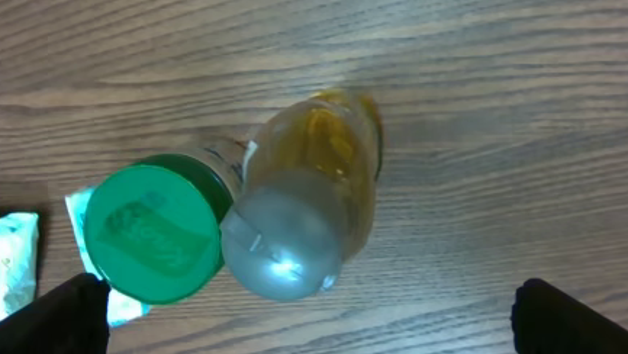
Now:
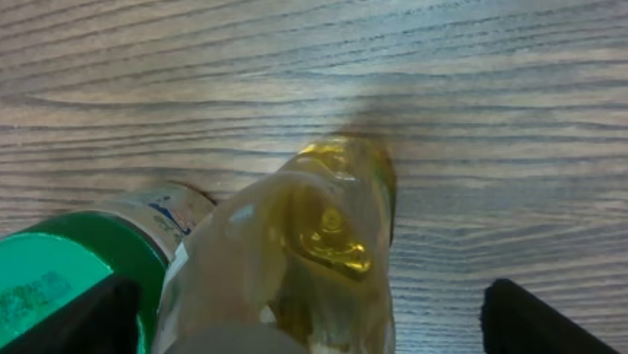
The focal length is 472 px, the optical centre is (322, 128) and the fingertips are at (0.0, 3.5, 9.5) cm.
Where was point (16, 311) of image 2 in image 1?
[129, 220]
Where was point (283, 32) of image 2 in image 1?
[288, 15]
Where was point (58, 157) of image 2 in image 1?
[122, 126]
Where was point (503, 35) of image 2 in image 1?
[453, 3]
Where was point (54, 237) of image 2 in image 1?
[151, 166]
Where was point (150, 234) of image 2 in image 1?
[209, 166]
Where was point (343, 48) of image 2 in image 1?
[334, 23]
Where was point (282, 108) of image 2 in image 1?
[291, 72]
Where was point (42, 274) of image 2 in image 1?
[144, 193]
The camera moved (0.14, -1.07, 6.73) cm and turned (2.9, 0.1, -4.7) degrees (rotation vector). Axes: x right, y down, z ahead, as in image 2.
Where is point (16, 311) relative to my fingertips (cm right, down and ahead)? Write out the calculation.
Same point in image 1: (129, 220)
Lens distortion: small
Without the rotation = (129, 220) rotated by (-2.9, -0.1, 4.7) degrees = (118, 229)
Shift in x = 118 - 16 = 102 px
Pixels from centre = 118 - 322 = -204 px
Depth = (focal length × move right - pixels from centre × move ahead) / shift = (472 × 0.14 - (-204) × 6.73) / 102 = (66.08 - (-1372.92)) / 102 = 1439 / 102 = 14.1 cm
Right of the camera ≈ -9.3 cm
Down from the camera ≈ 5.5 cm
Offset = (right, down, depth) - fingertips = (-9.3, 5.5, 14.1) - (0.0, 3.5, 9.5) = (-9.3, 2.0, 4.6) cm
If I closed now, would that point be between the fingertips? no
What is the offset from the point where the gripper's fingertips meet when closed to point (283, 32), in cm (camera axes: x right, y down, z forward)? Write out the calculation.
Same point in image 1: (288, 15)
Lens distortion: small, but the parallax is too slight for a reliable depth
Estimated depth ≈ 20.6 cm
Right of the camera = (x - centre x) × depth / focal length = (283 - 322) × 20.6 / 472 = -1.7 cm
Down from the camera = (y - centre y) × depth / focal length = (32 - 128) × 20.6 / 472 = -4.2 cm
Offset = (right, down, depth) - fingertips = (-1.7, -4.2, 20.6) - (0.0, 3.5, 9.5) = (-1.7, -7.7, 11.1) cm
If I closed now, would that point be between the fingertips? no
